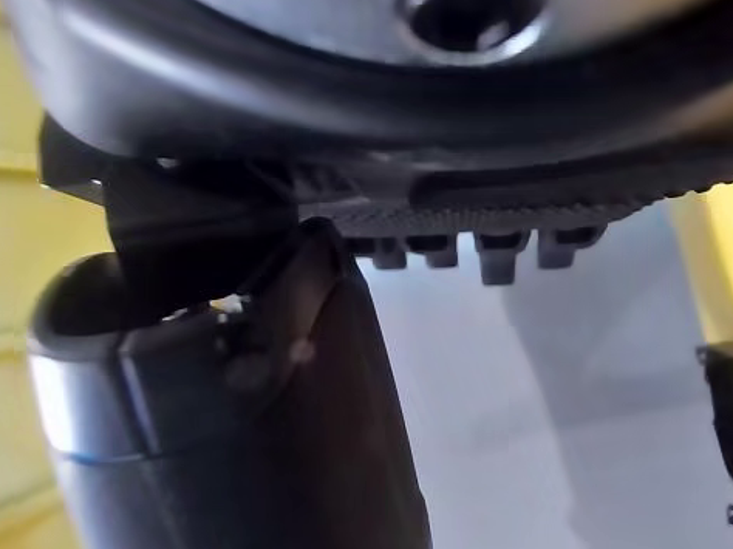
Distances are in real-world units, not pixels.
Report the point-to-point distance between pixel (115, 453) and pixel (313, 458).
2.3 centimeters
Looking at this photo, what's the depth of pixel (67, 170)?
7.7 centimeters
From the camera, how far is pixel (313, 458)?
6.0 centimeters
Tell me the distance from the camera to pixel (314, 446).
6.1 centimeters
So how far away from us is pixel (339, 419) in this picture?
6.6 centimeters
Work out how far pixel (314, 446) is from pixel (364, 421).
1.2 centimeters
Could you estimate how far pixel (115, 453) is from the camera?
5.8 centimeters
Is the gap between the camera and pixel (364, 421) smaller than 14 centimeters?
yes
